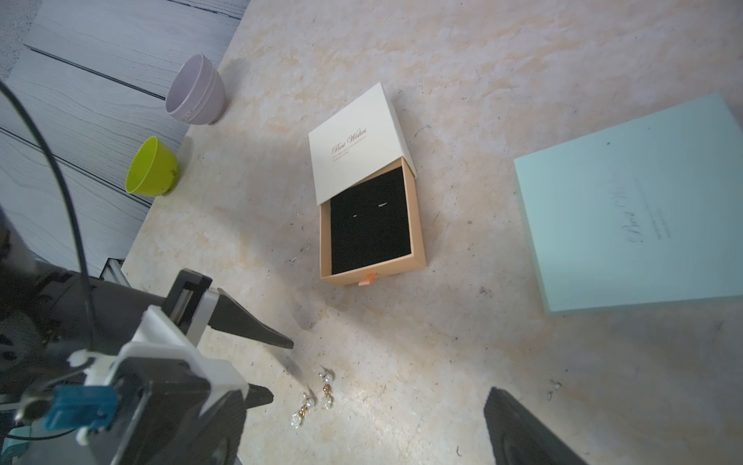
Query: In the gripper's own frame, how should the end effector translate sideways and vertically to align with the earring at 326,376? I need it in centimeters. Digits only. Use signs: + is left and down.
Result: (3.8, 11.4)
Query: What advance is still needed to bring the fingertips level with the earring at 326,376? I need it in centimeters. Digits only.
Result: 9.9
